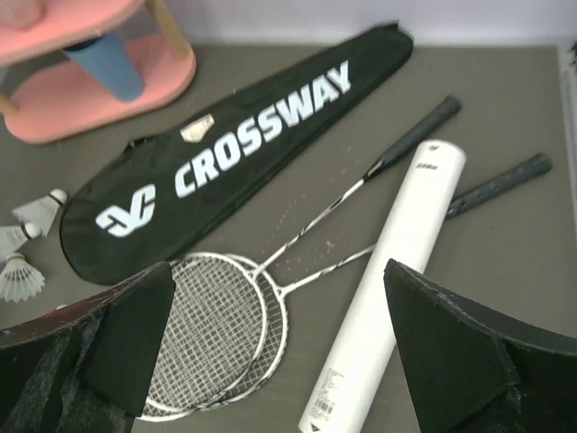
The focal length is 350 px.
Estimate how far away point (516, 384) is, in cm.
6.6
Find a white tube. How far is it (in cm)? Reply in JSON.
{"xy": [339, 403], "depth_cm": 38.1}
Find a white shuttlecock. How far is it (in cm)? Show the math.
Position in the image: (21, 279)
Edge pixels: (4, 269), (32, 296)
Size in the image = sqrt((32 - 4)**2 + (296 - 269)**2) = 39 px
True size ~ 6.0 cm
Distance = focal length * true size / size in the image = 350 * 6.0 / 39 = 53.8 cm
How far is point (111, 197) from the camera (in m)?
0.607
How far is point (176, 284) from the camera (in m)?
0.526
